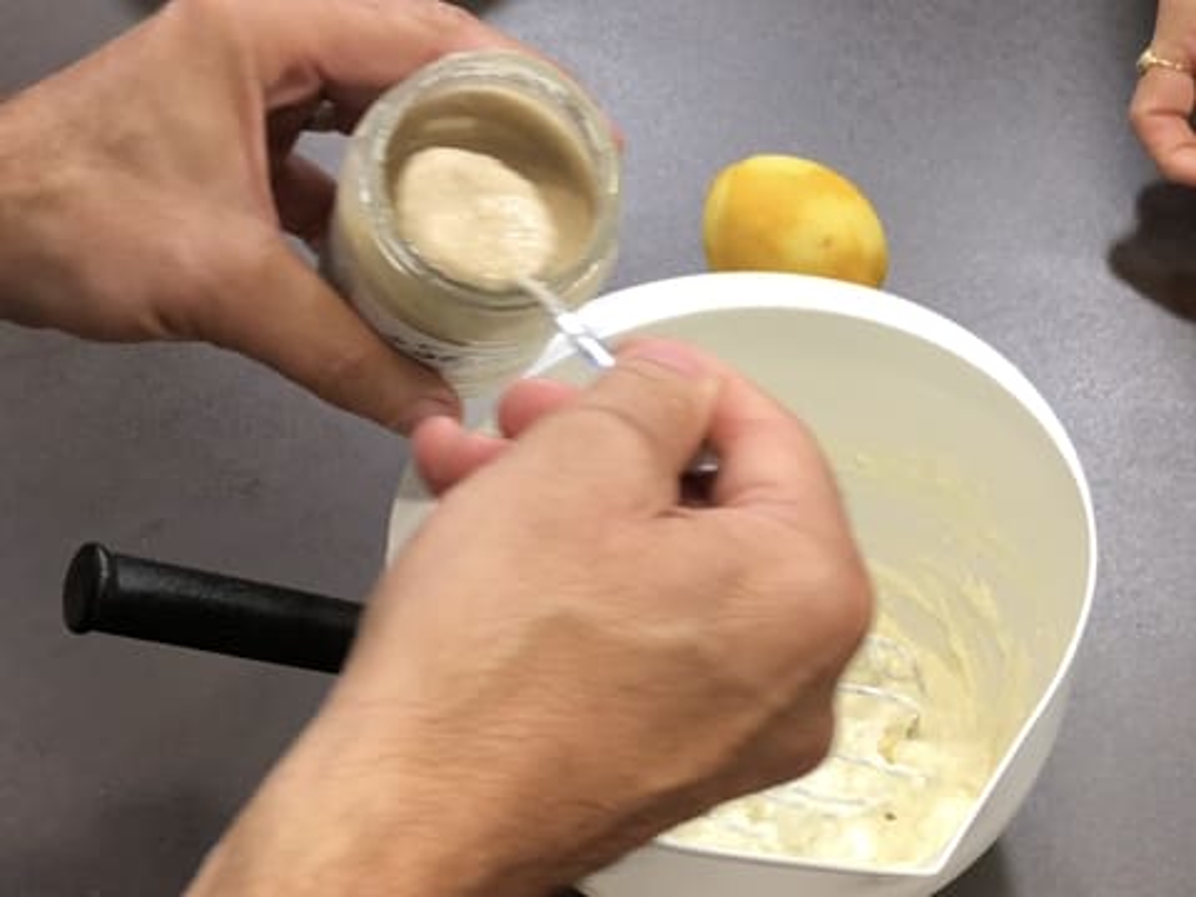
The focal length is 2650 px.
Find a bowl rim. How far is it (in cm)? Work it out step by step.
Position in the image: (870, 312)
Edges: (731, 272), (1020, 751)
Size in pixels = sqrt((1020 - 731)^2 + (751 - 272)^2) = 559 px
Real size: about 18.7 cm
Depth = focal length * real size / size in pixels = 2650 * 18.7 / 559 = 88.6 cm
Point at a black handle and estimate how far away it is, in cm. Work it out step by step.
Position in the image: (205, 611)
Edges: (63, 586), (352, 639)
Size in pixels = sqrt((352 - 63)^2 + (639 - 586)^2) = 294 px
Real size: about 9.6 cm
Depth = focal length * real size / size in pixels = 2650 * 9.6 / 294 = 86.5 cm
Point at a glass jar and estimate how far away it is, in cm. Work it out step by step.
Position in the image: (504, 133)
Edges: (417, 360), (529, 58)
Size in pixels = sqrt((529 - 417)^2 + (360 - 58)^2) = 322 px
Real size: about 9.5 cm
Depth = focal length * real size / size in pixels = 2650 * 9.5 / 322 = 78.2 cm
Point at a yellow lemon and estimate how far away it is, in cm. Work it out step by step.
Position in the image: (793, 223)
Edges: (706, 203), (885, 245)
Size in pixels = sqrt((885 - 706)^2 + (245 - 203)^2) = 184 px
Real size: about 6.7 cm
Depth = focal length * real size / size in pixels = 2650 * 6.7 / 184 = 96.5 cm
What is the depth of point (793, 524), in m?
0.726
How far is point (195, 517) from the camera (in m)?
0.975
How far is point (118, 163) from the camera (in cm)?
81.9
